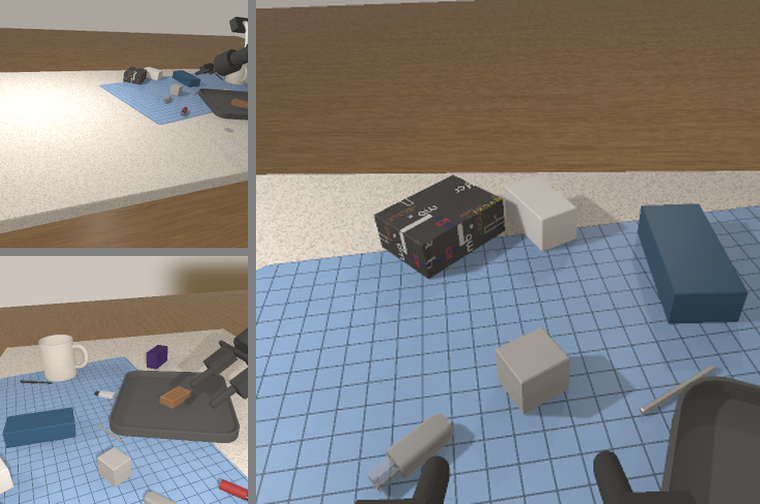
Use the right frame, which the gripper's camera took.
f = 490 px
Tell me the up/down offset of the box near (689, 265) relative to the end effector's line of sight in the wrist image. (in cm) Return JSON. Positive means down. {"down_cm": -4.9}
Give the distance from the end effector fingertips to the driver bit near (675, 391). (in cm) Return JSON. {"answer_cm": 18.9}
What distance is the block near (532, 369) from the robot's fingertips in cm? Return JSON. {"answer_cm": 14.0}
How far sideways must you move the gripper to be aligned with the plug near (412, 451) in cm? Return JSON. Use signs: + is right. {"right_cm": -6.2}
